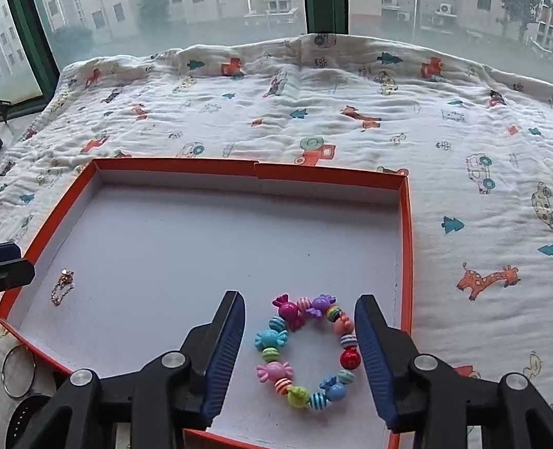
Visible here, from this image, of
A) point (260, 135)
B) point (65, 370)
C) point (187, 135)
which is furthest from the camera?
point (187, 135)

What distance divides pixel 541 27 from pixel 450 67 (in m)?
0.181

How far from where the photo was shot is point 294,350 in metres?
0.177

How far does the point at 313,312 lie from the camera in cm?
17.9

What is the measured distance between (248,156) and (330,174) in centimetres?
9.2

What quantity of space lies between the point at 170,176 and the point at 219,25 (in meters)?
0.298

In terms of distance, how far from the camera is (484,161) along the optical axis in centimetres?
25.3

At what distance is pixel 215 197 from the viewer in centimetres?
26.8

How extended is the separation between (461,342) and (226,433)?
0.149m

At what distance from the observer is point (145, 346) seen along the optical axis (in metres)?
0.189

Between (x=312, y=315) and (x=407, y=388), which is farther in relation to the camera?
(x=312, y=315)

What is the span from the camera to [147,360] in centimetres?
18.2

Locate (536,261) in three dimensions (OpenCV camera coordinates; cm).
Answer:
(19.8, 3.1, 18.3)

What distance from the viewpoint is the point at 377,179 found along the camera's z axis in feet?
0.737

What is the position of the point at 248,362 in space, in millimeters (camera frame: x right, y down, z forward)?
(-18, 82, 176)

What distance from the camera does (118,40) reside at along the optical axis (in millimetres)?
463

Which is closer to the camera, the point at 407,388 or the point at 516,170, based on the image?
the point at 407,388

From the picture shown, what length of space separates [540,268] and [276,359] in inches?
8.03

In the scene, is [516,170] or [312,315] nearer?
[312,315]

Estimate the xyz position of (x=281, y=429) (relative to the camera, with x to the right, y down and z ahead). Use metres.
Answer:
(0.001, 0.112, 0.148)

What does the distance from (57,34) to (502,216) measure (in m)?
0.800

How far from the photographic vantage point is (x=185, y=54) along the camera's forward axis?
426mm

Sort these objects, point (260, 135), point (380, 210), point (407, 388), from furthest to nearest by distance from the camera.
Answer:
point (260, 135) → point (380, 210) → point (407, 388)
